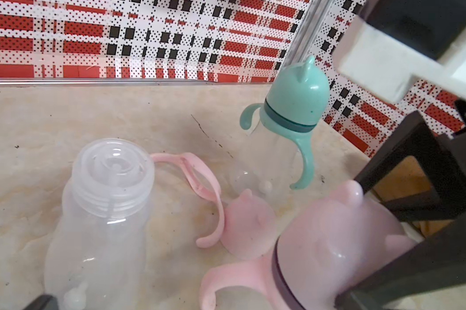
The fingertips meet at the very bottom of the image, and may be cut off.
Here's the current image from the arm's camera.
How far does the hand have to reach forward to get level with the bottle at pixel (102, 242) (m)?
It's 0.087 meters.
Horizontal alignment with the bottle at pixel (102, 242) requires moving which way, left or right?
Should be left.
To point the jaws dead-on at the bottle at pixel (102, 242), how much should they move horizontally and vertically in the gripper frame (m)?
It's 0.065 meters left and 0.058 meters down in the gripper's frame.
